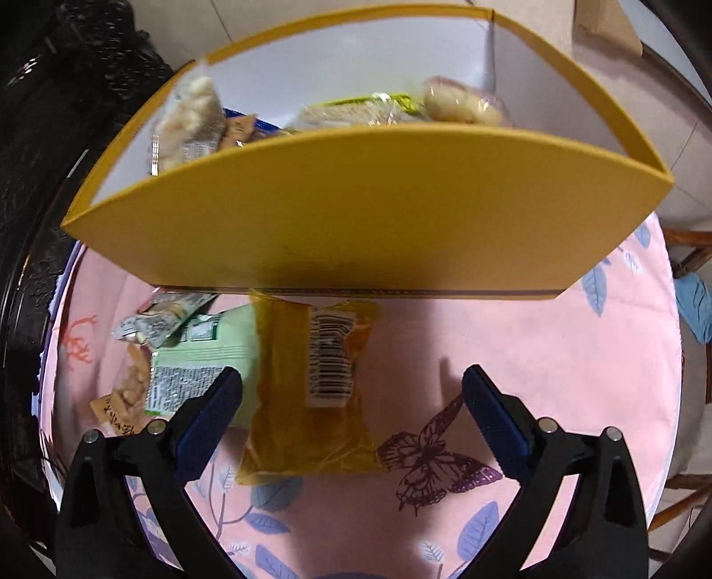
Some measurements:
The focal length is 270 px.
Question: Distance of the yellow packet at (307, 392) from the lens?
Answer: Roughly 11.4 centimetres.

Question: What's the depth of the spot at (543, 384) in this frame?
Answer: Roughly 12.8 centimetres from the viewpoint.

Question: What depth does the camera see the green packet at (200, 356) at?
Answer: It's roughly 14.9 centimetres from the lens.

